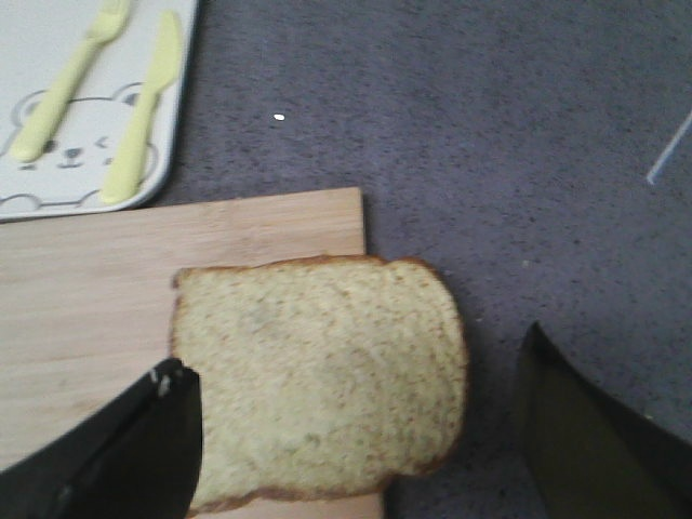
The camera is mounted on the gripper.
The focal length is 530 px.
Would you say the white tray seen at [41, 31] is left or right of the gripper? Left
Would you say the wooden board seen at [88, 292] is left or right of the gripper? Left
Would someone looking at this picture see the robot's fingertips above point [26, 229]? No
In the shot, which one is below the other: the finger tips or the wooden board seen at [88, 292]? The finger tips
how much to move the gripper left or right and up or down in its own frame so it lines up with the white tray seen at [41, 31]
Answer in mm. 240 millimeters left / 81 millimeters up
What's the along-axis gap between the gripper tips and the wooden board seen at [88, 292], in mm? 172 millimeters
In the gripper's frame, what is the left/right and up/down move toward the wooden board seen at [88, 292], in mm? 146 millimeters left / 58 millimeters down
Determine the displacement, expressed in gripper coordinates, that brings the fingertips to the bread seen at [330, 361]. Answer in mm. 10 millimeters left / 73 millimeters down / 127 millimeters forward
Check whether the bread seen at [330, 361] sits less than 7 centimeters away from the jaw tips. No
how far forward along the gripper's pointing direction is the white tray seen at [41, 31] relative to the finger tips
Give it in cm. 35.1 centimeters
